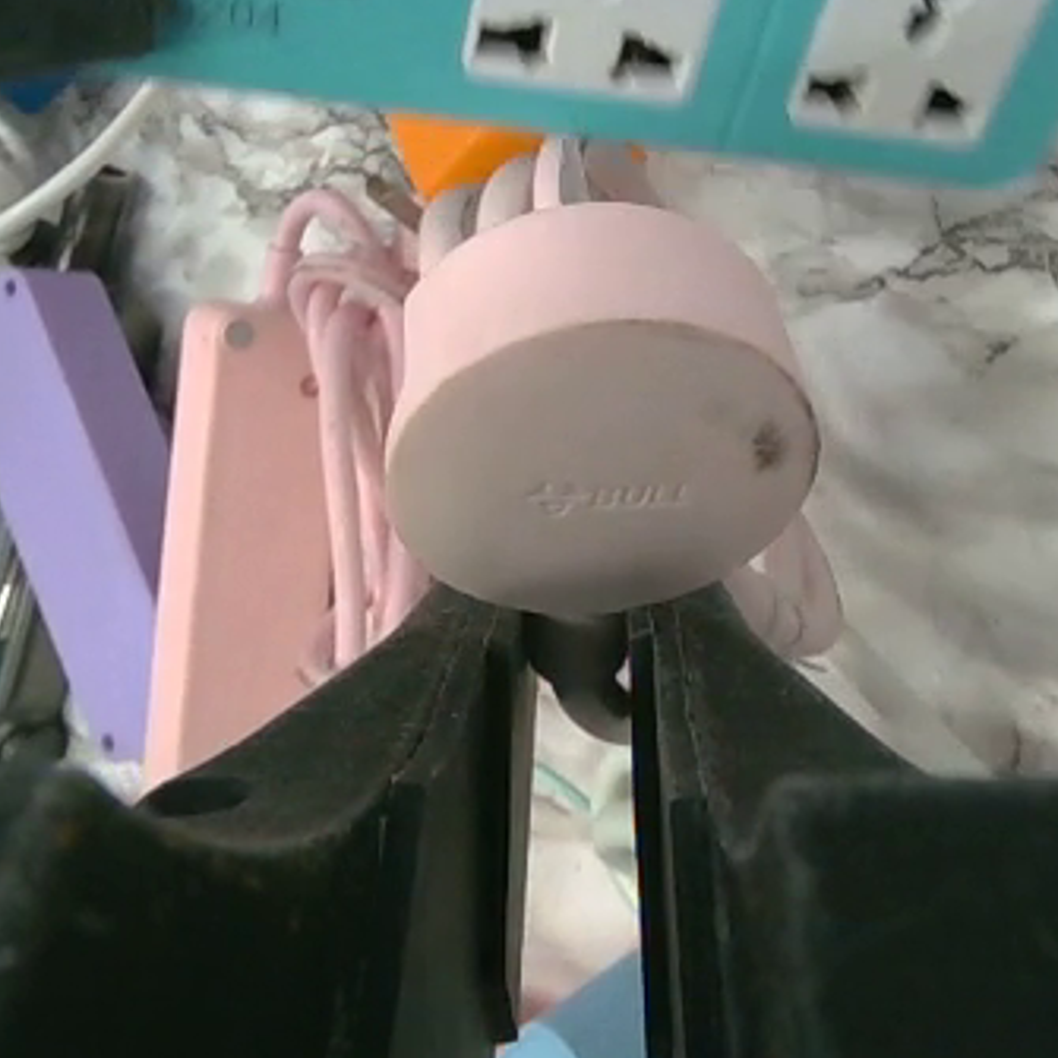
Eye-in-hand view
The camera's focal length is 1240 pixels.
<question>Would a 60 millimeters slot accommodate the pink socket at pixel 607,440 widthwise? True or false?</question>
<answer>true</answer>
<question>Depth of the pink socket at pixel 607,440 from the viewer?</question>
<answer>0.098 meters</answer>
